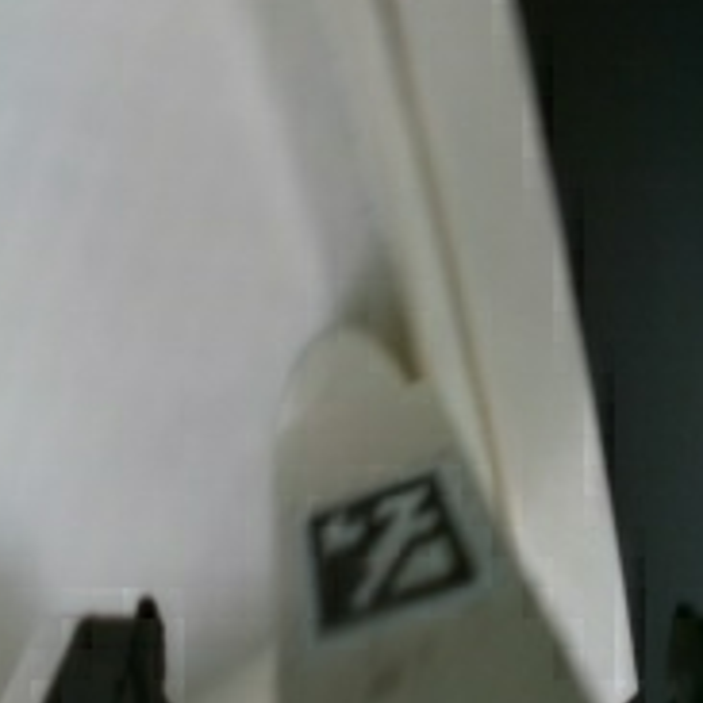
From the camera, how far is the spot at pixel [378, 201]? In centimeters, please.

13.7 cm

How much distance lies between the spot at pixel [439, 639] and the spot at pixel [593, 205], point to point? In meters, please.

0.098 m

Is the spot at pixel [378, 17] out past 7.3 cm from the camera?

yes

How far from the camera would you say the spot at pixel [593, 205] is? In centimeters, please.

14.5 cm

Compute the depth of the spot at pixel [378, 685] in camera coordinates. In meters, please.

0.067 m

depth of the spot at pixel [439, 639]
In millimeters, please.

69 mm

